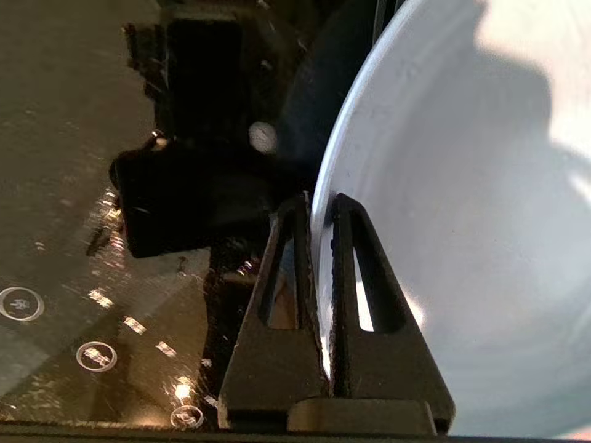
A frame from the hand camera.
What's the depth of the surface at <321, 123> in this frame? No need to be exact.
around 12 cm
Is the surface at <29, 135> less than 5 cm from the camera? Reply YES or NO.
NO
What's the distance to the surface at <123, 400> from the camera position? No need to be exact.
around 14 cm
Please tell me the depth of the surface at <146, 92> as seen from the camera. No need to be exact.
around 10 cm
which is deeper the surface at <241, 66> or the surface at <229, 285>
the surface at <229, 285>
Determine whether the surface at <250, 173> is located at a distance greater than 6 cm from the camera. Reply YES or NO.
YES
